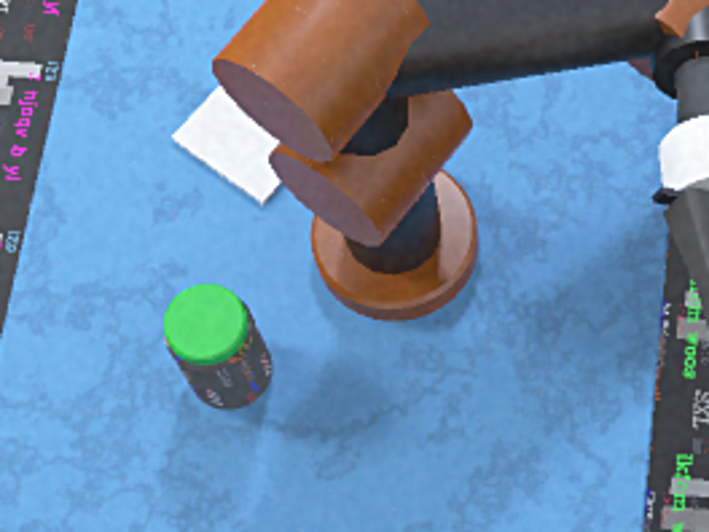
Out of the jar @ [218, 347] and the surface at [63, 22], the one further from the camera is the surface at [63, 22].
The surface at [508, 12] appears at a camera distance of 4 feet.
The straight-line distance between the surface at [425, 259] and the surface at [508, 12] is 1 foot.
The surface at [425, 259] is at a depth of 5 feet.
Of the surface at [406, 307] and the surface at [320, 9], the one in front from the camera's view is the surface at [320, 9].
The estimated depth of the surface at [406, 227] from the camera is 5 feet.
